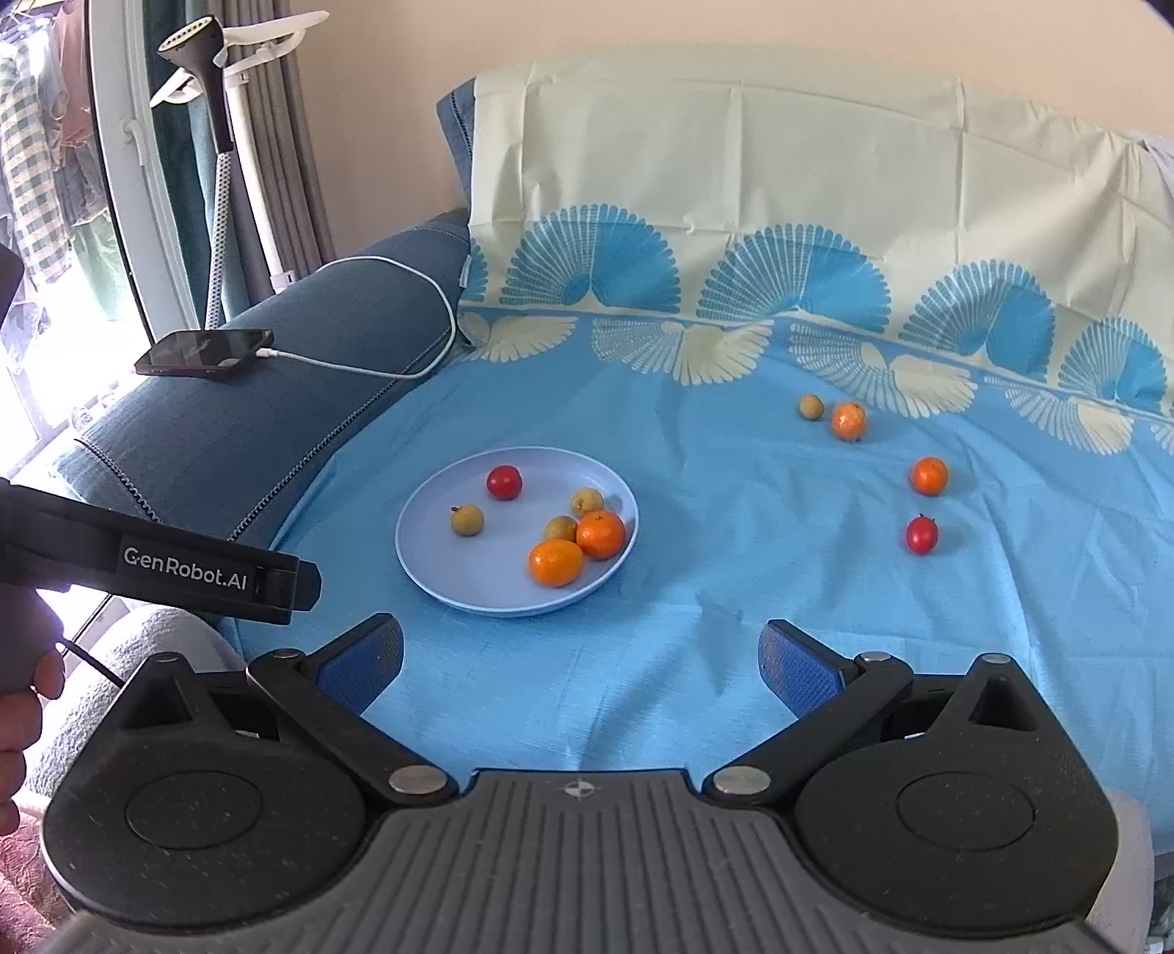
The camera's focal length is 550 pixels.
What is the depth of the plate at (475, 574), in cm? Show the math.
Physical span: about 19.4 cm
Edge pixels: (395, 532), (637, 532)
Span in pixels = 637 - 395 = 242 px
Depth = focal length * physical span / span in pixels = 550 * 19.4 / 242 = 44.1 cm
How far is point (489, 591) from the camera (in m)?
0.403
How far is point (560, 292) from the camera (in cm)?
76.4
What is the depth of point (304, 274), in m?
1.002
